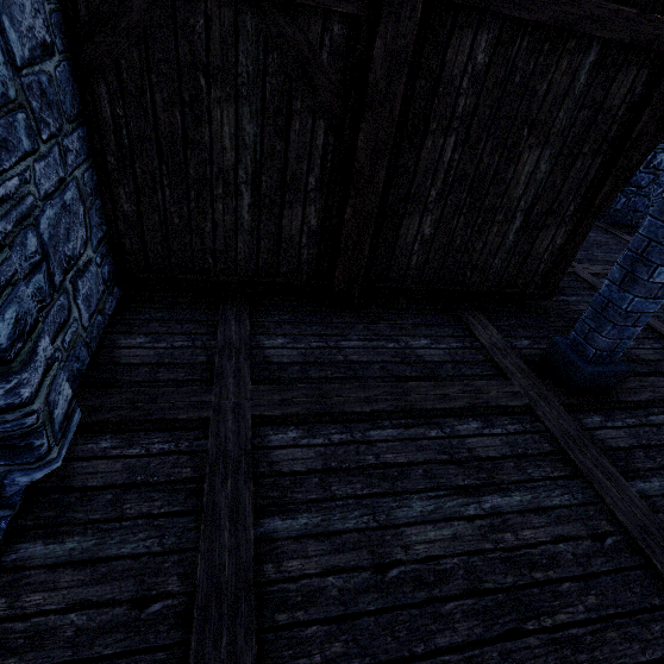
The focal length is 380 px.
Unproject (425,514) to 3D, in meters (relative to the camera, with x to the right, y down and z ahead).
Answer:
(0.65, 1.28, 2.64)

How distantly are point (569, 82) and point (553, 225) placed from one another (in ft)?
5.00

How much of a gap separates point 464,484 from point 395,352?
1.56 meters

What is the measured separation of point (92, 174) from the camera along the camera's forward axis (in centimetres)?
337

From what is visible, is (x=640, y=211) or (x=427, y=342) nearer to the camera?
(x=427, y=342)

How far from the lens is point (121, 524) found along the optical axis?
230cm

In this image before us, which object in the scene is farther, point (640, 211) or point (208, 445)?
point (640, 211)

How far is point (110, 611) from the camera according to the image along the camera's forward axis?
195cm

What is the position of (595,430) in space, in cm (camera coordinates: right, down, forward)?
(249, 93, 359)

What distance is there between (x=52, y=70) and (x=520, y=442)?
4.59m

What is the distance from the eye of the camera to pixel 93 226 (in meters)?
3.41

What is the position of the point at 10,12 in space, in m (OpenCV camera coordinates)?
(-1.82, -1.81, 2.17)

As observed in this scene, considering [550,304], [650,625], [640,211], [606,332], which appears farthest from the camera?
[640,211]

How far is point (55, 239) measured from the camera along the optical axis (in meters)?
2.71

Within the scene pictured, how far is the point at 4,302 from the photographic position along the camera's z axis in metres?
1.73

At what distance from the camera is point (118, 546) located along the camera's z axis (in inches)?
86.5

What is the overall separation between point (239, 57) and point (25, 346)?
2744 mm

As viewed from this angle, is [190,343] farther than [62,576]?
Yes

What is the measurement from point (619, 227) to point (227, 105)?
10552 millimetres

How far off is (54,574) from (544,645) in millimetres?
2727

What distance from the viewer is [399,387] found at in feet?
11.9

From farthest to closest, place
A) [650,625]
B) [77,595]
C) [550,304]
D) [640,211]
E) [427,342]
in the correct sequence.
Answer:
[640,211] > [550,304] > [427,342] > [650,625] > [77,595]

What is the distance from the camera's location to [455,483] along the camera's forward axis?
2.88m
